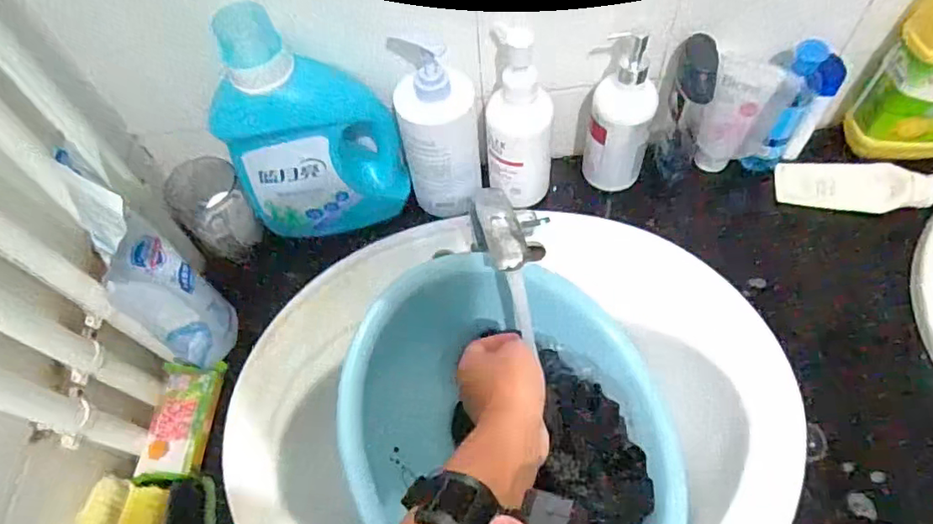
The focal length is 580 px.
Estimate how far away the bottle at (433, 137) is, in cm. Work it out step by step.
Opposite edges: (426, 40), (444, 217)
Real span ≈ 18.7 cm
Apparent span = sqrt((444 - 426)^2 + (217 - 40)^2) = 178 px
Depth = focal length * real span / apparent span = 580 * 18.7 / 178 = 60.9 cm
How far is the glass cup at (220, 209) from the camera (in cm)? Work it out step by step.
Opposite edges: (187, 159), (238, 262)
Real span ≈ 12.5 cm
Apparent span = sqrt((238 - 187)^2 + (262 - 159)^2) = 115 px
Depth = focal length * real span / apparent span = 580 * 12.5 / 115 = 63.0 cm
